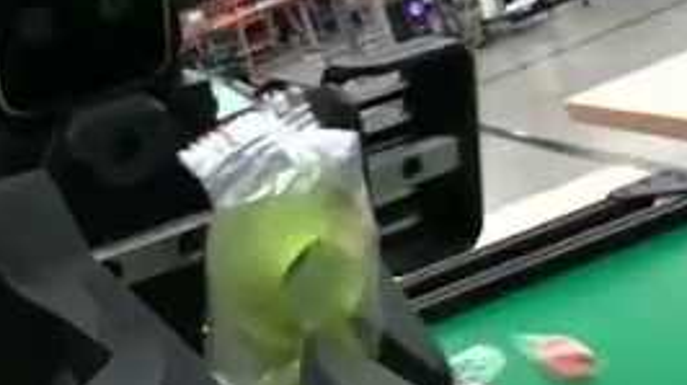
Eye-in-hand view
[INFO] point (572, 298) distance to camera (cm): 68.3
[INFO] camera range to point (603, 195) (cm): 81.8
[INFO] point-to-point distance point (207, 104)–point (683, 239) (cm): 59.7
[INFO] point (468, 244)/point (628, 246) closer to camera: point (468, 244)
[INFO] point (368, 249) depth (cm): 13.1
[INFO] lens-to-point (207, 104) distance (cm): 20.5
[INFO] camera range to point (683, 239) (cm): 72.3
